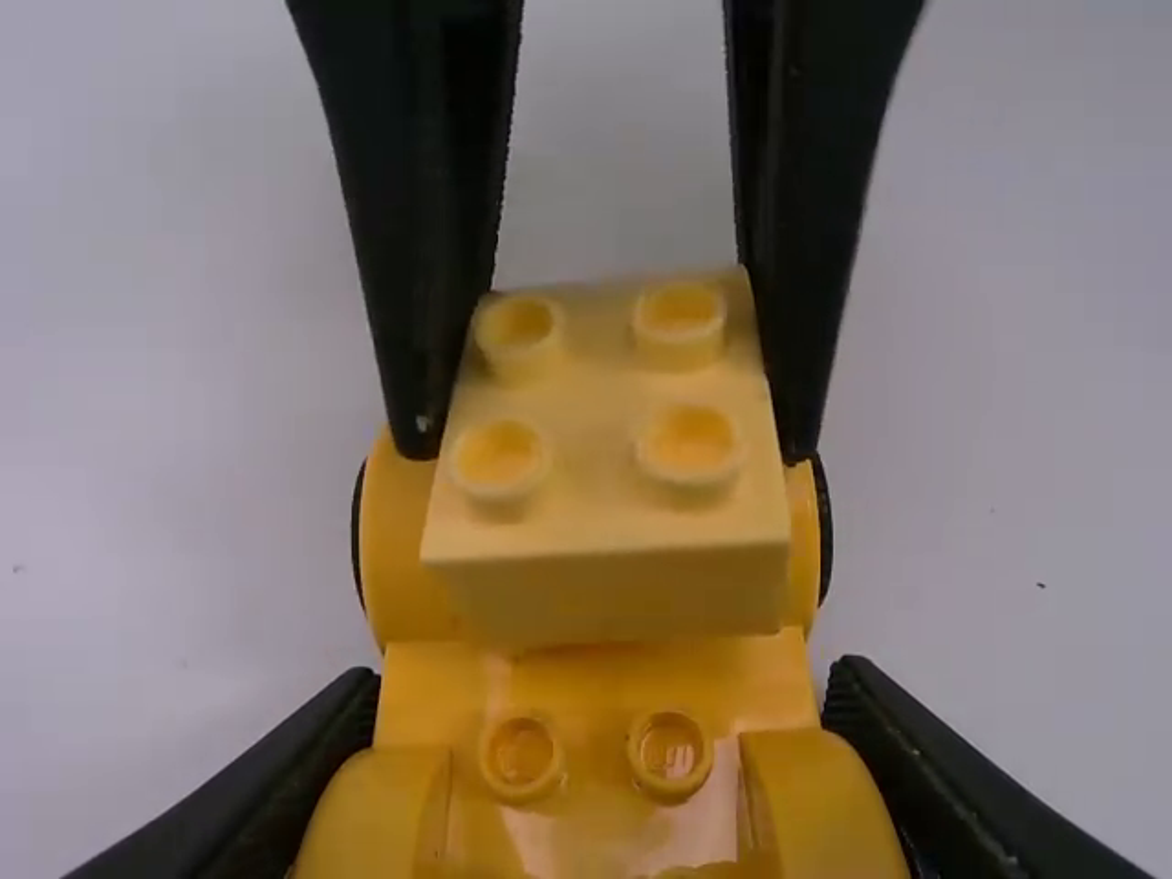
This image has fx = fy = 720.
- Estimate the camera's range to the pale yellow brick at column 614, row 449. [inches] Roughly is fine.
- about 3 in
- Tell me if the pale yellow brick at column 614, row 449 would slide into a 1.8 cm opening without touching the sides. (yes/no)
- no
